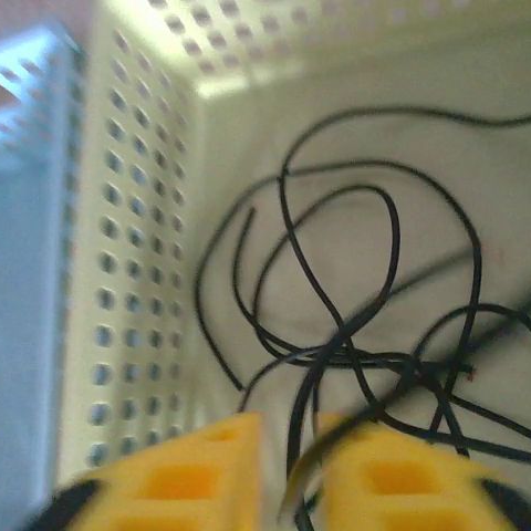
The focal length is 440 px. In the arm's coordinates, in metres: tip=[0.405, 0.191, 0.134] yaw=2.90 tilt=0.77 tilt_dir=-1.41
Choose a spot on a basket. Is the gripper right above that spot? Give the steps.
Basket: pixel (204, 89)
Spot straight below the gripper: (376, 403)
Offset right in the image ≈ -0.087 m
Offset up in the image ≈ 0.175 m
Image right, in the arm's axes = (cos(yaw), sin(yaw)) = (cos(2.90), sin(2.90)) = (-0.971, 0.239)
Image up, in the arm's axes = (-sin(yaw), cos(yaw)) = (-0.239, -0.971)
Move = offset right · image right + offset up · image up = -0.087 · (-0.971, 0.239) + 0.175 · (-0.239, -0.971) = (0.043, -0.191) m
New position = tip + move = (0.405, 0.191) + (0.043, -0.191) = (0.448, 0.000) m
Distance to move = √(0.043² + (-0.191)²) = 0.196 m
Lined up (within 0.02 m)? 0.196 ≥ 0.02, so no
